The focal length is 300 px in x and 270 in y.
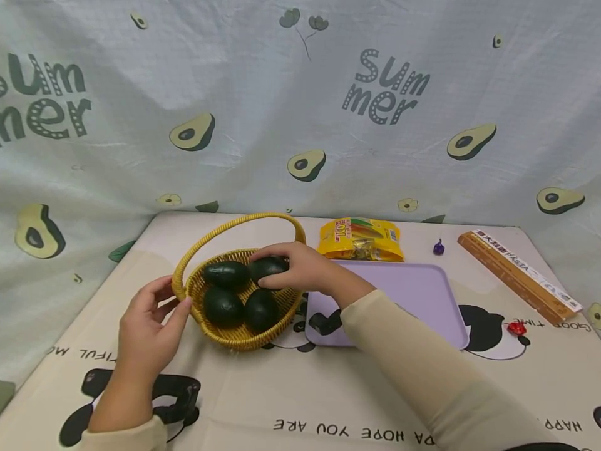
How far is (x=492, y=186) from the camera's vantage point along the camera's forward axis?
0.689 m

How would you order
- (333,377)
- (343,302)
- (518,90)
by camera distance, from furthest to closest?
(518,90)
(333,377)
(343,302)

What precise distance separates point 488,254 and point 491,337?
0.716ft

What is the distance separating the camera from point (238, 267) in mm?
603

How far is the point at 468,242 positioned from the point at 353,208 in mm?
301

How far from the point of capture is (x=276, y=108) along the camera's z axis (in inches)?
24.03

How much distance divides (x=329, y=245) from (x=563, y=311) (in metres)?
0.483

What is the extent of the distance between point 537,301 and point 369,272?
1.134 ft

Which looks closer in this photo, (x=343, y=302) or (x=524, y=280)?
(x=343, y=302)

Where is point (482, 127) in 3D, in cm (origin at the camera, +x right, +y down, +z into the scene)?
(38.8, -23.2, 60.7)

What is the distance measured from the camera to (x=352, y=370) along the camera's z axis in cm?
49.3

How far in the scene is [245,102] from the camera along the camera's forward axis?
23.57 inches

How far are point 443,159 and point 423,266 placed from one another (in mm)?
280

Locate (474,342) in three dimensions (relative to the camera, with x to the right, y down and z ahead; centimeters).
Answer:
(32.3, 24.2, 52.8)

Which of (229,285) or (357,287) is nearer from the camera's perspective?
(357,287)

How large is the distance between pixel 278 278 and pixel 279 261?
6.1 cm

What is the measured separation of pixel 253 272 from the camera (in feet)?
1.624

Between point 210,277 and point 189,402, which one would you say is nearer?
point 189,402

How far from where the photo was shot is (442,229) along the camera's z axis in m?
0.779

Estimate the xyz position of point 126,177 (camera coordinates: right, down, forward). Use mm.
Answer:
(-340, -104, 625)

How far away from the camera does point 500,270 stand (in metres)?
0.628

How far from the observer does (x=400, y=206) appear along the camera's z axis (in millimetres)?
780

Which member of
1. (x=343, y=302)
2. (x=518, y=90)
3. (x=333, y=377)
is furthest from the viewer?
(x=518, y=90)
